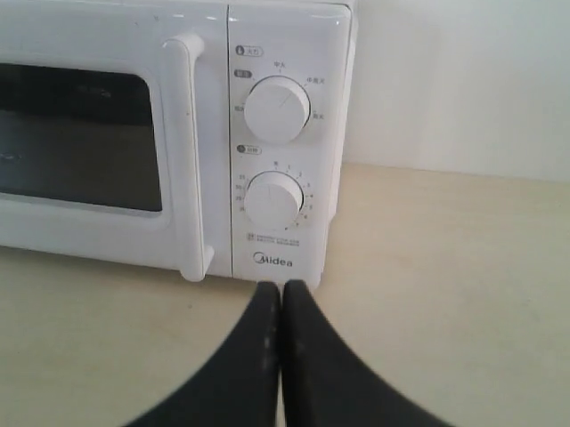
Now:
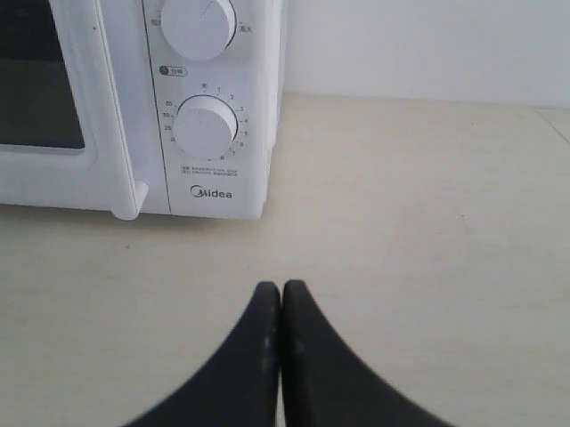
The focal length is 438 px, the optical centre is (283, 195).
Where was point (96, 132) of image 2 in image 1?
[176, 201]
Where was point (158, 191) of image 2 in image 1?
[223, 255]
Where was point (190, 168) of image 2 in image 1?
[254, 236]
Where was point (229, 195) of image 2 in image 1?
[289, 263]
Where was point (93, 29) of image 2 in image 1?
[186, 115]
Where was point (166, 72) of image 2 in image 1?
[242, 150]
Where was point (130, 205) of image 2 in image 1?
[198, 267]
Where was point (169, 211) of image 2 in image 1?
[231, 274]
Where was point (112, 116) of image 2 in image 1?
[192, 187]
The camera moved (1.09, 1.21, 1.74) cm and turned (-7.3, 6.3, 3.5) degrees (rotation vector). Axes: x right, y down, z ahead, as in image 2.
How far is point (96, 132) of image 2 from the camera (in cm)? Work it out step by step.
Match in image 1: (176, 201)
Lens distortion: small
With the camera's turn undone = (176, 201) rotated by (7.3, -6.3, -3.5) degrees = (121, 153)
Shift in x = 121 - 96 = 25 px
Pixels from centre = 121 - 283 = -162 px
Depth = (focal length · move right - pixels from centre · move ahead) / shift = (438 · 1.09 - (-162) · 1.74) / 25 = (477.42 - (-281.88)) / 25 = 759.3 / 25 = 30.4 cm
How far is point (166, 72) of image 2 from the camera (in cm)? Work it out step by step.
Match in image 1: (242, 150)
Lens distortion: small
With the camera's turn undone = (242, 150) rotated by (7.3, -6.3, -3.5) degrees = (187, 95)
Shift in y = 95 - 72 = 23 px
Pixels from centre = 95 - 195 = -100 px
Depth = (focal length · move down - pixels from centre · move ahead) / shift = (438 · 1.21 - (-100) · 1.74) / 23 = (529.98 - (-174)) / 23 = 703.98 / 23 = 30.6 cm
